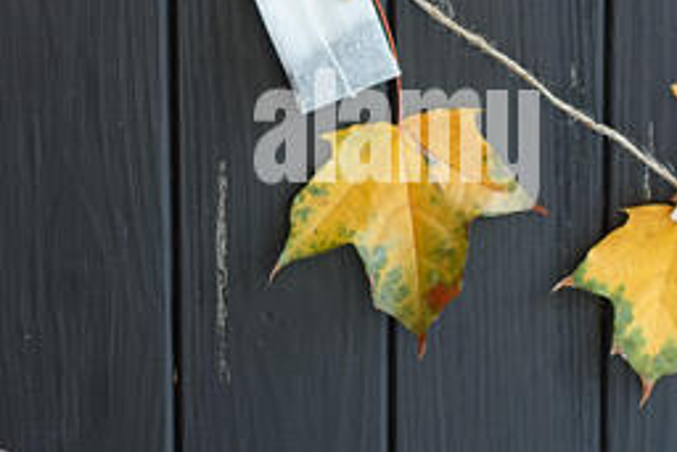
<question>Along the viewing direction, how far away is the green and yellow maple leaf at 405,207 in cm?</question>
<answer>From the lens, the green and yellow maple leaf at 405,207 is about 70.8 cm away.</answer>
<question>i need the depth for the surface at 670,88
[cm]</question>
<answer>Looking through the camera, the surface at 670,88 is about 71.8 cm away.</answer>
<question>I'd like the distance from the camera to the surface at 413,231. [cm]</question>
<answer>In camera coordinates, the surface at 413,231 has a depth of 70.9 cm.</answer>
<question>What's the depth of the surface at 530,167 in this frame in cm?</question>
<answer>Along the camera's viewing axis, the surface at 530,167 is 72.0 cm out.</answer>
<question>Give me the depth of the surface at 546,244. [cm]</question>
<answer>In camera coordinates, the surface at 546,244 has a depth of 72.3 cm.</answer>
